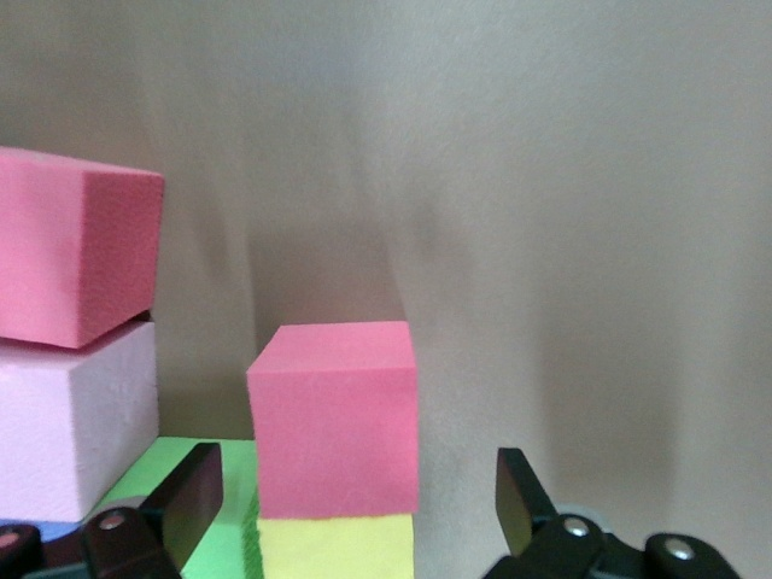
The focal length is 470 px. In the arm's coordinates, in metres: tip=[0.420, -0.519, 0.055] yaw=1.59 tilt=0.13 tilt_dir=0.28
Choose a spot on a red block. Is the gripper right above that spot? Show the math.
Red block: pixel (337, 415)
Going straight down, the gripper lands at: (360, 463)
Gap right in the picture ~ -0.008 m
Gap up in the picture ~ 0.019 m
Picture right, in the arm's axes = (cos(yaw), sin(yaw)) = (cos(1.59), sin(1.59)) = (-0.019, 1.000)
Picture up, in the arm's axes = (-sin(yaw), cos(yaw)) = (-1.000, -0.019)
Move = gap right * picture right + gap up * picture up = -0.008 * (-0.019, 1.000) + 0.019 * (-1.000, -0.019) = (-0.019, -0.008) m
Target = tip + move = (0.420, -0.519) + (-0.019, -0.008) = (0.401, -0.527) m
Distance to move = sqrt((-0.019)**2 + (-0.008)**2) = 0.021 m
Lined up (within 0.02 m)? 0.021 >= 0.02, so no
